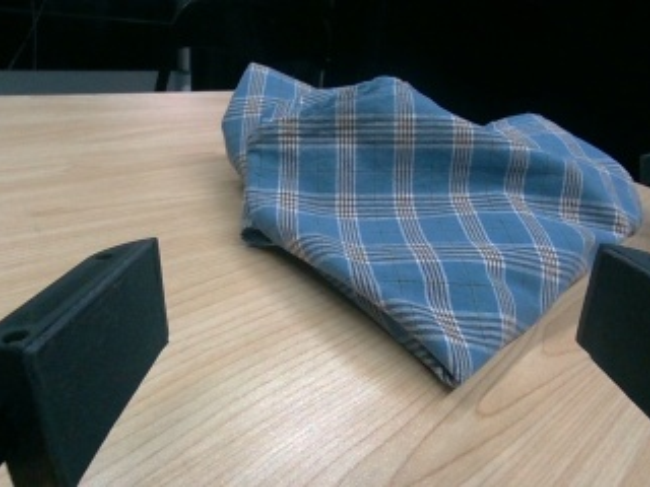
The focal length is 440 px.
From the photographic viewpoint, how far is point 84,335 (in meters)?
0.066

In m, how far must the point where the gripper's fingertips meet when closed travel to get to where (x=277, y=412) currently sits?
0.074

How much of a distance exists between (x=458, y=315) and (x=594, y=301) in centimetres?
9.7

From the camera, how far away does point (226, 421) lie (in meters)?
0.151

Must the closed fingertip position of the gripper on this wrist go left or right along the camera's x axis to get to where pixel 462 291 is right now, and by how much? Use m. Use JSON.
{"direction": "right", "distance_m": 0.049}

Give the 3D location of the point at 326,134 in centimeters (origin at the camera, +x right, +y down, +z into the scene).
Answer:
(0.1, -6.1, 24.9)

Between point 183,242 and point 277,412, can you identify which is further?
point 183,242

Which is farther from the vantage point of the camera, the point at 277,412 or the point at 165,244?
the point at 165,244

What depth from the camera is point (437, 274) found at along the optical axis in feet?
0.643

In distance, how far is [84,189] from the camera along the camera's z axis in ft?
0.920

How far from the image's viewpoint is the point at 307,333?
0.194 metres

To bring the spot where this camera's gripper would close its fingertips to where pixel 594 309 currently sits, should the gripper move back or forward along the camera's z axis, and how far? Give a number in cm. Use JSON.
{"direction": "back", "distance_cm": 2.4}

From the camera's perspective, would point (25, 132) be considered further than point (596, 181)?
Yes

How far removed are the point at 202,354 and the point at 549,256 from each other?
170 millimetres

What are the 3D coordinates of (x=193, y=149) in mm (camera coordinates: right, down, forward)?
(-108, -78, 367)

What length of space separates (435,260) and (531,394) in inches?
2.69

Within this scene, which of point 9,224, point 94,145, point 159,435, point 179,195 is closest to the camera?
point 159,435

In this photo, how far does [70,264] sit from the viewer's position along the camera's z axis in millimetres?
212

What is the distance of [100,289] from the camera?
71 millimetres

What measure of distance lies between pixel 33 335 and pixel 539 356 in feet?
0.667

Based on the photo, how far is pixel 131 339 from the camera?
8.0cm

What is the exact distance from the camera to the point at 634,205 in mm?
268

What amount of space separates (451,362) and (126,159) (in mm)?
278

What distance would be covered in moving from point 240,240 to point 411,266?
10.4 centimetres

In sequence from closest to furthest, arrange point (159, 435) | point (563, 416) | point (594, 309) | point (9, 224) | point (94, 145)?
point (594, 309) → point (159, 435) → point (563, 416) → point (9, 224) → point (94, 145)

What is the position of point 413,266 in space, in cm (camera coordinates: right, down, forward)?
(4.0, 1.1, 19.9)

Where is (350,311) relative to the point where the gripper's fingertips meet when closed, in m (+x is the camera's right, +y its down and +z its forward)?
(0.001, 0.025, 0.098)
